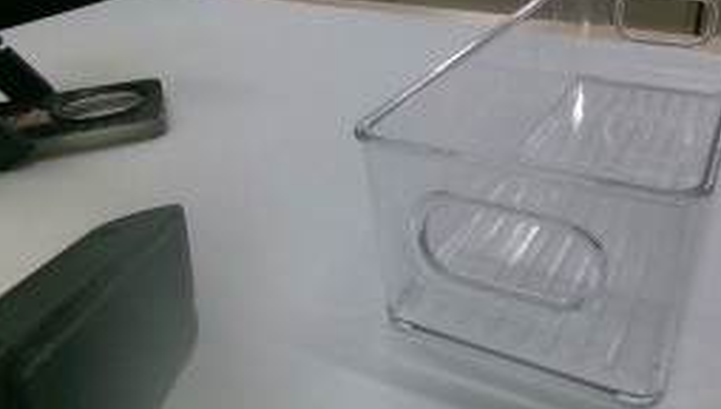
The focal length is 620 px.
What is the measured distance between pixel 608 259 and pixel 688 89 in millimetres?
245

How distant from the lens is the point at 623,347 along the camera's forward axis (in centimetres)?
17.0

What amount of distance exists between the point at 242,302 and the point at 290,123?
15.7 centimetres

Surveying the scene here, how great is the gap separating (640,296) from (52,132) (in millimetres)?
324

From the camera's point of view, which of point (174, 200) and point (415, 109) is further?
point (174, 200)

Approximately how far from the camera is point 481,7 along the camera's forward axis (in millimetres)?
1650

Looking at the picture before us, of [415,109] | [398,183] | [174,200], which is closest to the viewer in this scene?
[398,183]

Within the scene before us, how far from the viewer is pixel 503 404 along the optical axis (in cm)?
18.1

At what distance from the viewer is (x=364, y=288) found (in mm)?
234

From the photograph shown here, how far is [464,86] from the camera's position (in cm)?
23.2

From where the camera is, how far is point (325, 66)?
0.443m

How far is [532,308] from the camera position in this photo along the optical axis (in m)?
0.188

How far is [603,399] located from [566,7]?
0.728 feet

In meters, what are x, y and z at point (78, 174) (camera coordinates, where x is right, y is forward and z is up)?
(-0.145, 0.340, 0.016)

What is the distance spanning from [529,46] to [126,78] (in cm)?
30.8

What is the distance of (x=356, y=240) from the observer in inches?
10.26

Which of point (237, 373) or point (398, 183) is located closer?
point (398, 183)

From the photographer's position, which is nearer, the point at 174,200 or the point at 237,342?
the point at 237,342

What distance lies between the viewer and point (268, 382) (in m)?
0.201

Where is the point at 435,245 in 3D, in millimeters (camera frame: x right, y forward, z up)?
(24, 193, -13)

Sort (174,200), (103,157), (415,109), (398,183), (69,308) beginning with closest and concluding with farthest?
(69,308), (398,183), (415,109), (174,200), (103,157)

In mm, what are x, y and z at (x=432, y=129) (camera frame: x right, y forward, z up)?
(26, 220, 27)

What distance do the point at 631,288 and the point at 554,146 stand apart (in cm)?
16.6
